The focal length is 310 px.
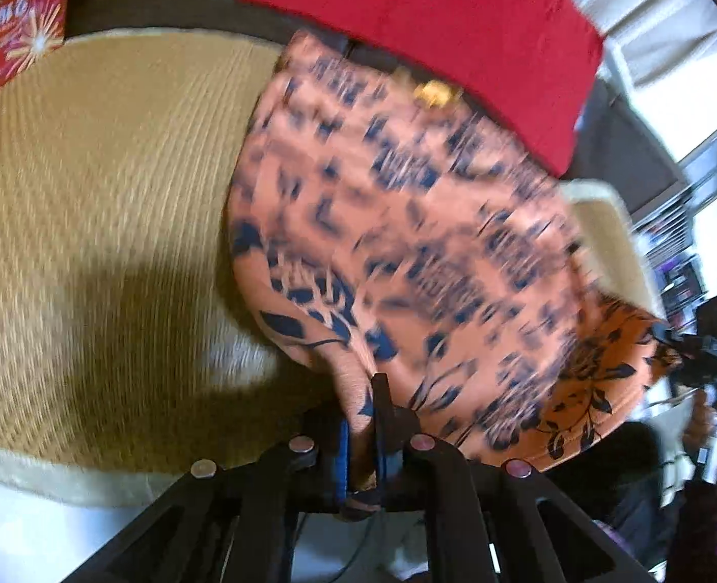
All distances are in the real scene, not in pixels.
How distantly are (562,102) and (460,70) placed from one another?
33.8cm

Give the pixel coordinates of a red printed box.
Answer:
[5,54]

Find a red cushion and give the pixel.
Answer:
[433, 28]

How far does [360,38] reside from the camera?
36.3 cm

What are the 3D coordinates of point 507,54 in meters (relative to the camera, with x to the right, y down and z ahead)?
(0.298, -0.475, 0.438)

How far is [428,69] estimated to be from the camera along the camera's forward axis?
42.4 centimetres

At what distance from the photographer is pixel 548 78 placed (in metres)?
0.49

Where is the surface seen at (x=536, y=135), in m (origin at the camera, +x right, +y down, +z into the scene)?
(0.410, -0.361, 0.570)

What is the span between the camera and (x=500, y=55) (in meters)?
0.43

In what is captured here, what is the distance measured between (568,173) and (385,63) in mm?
637

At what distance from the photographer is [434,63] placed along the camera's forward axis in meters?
0.42

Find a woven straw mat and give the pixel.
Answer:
(77,207)

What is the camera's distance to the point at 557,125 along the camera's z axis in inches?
22.60

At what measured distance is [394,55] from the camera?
0.40 meters

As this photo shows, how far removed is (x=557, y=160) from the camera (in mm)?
635
